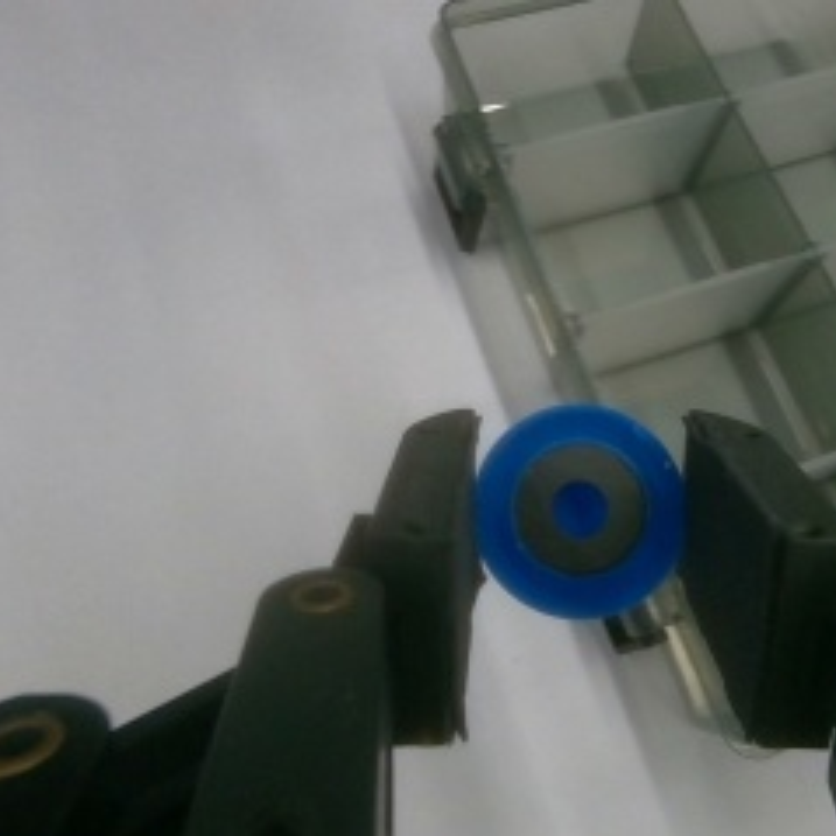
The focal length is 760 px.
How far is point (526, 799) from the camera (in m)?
0.177
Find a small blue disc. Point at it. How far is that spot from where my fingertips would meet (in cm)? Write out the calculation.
Where the fingertips would meet: at (569, 464), depth ≈ 11.2 cm
Small blue disc: at (578, 508), depth ≈ 8.7 cm
Forward = object depth - fingertip depth = 8.7 - 11.2 = -2.5 cm
Right of the fingertips ≈ -0.1 cm
Down from the fingertips ≈ 0.4 cm
Distance = √(forward² + right² + down²) = √((-2.5)² + (-0.1)² + 0.4²) = 2.5 cm
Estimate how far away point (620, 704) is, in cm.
18.6
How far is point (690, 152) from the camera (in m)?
0.213
